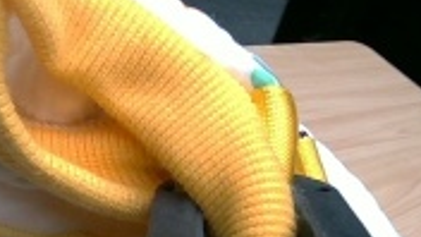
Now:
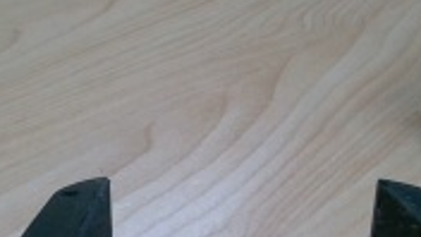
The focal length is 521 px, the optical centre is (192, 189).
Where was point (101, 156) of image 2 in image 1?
out of view
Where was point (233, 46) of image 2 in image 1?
out of view
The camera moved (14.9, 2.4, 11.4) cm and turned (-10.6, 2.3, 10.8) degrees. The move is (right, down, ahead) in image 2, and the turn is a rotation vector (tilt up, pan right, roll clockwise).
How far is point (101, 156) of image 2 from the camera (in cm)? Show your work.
Same point in image 1: out of view, so can't triangulate
Depth ≈ 23.8 cm
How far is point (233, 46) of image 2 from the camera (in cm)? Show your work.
Same point in image 1: out of view, so can't triangulate
Depth ≈ 30.9 cm
